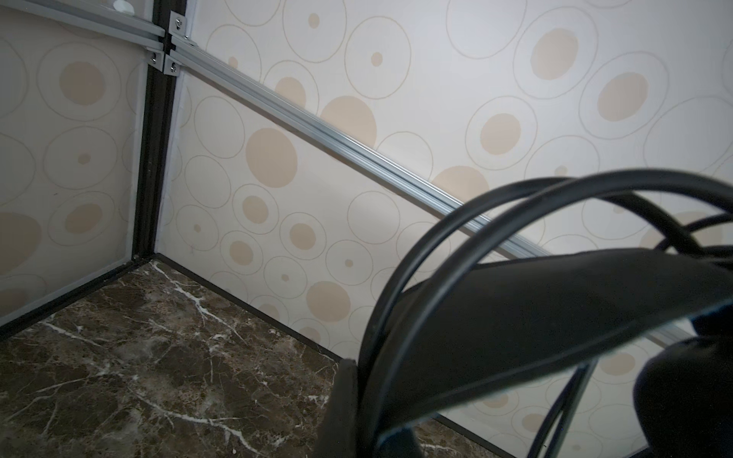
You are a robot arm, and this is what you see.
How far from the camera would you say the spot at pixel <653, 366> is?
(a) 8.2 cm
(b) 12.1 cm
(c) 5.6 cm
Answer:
b
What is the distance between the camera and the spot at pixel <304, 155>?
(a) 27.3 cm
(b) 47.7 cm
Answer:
b
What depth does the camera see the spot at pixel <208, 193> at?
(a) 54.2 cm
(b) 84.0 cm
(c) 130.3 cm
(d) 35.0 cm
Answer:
a
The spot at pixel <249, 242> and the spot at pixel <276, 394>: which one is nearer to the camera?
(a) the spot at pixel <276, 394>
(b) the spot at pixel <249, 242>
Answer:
a
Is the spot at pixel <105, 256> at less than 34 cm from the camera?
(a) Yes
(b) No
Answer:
b
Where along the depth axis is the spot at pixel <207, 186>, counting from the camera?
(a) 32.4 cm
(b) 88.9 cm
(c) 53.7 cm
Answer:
c
